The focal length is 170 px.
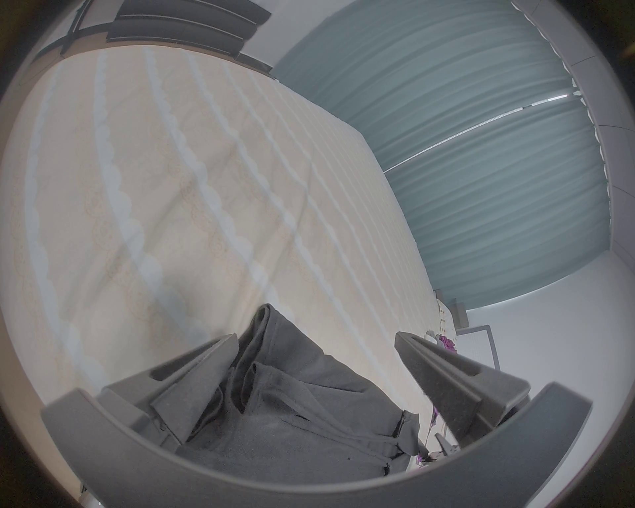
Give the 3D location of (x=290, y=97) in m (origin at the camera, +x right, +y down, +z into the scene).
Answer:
(-0.073, -0.443, 0.379)

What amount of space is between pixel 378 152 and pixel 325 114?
3.079 ft

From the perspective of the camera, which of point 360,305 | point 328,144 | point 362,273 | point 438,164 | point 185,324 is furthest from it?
point 438,164

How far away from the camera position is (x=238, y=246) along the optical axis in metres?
0.15

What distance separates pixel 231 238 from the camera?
152 millimetres

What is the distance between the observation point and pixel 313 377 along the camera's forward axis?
158 millimetres

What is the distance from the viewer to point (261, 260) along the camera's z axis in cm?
17.1

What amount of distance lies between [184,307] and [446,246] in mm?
1824

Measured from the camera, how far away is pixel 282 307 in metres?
0.17

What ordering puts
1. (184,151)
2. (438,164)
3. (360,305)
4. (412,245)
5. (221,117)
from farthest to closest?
(438,164)
(412,245)
(360,305)
(221,117)
(184,151)

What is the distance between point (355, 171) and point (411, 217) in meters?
1.15

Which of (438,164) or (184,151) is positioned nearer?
(184,151)

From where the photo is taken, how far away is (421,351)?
0.221 ft

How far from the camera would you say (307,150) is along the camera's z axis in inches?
12.87

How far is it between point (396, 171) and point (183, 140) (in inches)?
61.07

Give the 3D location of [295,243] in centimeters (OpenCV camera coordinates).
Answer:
(-2.7, -1.3, 21.7)

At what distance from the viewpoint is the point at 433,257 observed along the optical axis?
58.31 inches

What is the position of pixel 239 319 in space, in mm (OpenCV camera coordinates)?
(-66, 56, 135)

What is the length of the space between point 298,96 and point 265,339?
646 millimetres

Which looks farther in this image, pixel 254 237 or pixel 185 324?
pixel 254 237

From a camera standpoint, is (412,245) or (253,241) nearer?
(253,241)

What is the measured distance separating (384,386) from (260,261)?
330 millimetres

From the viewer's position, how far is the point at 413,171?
1244 mm
